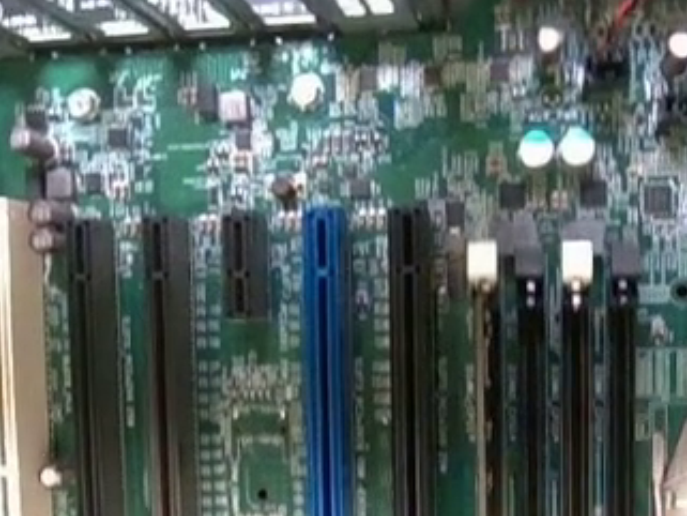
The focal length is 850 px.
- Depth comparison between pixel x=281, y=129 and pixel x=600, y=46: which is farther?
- pixel x=281, y=129
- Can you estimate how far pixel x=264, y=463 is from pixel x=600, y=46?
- 12.6 centimeters
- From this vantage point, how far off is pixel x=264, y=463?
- 21.1 centimeters
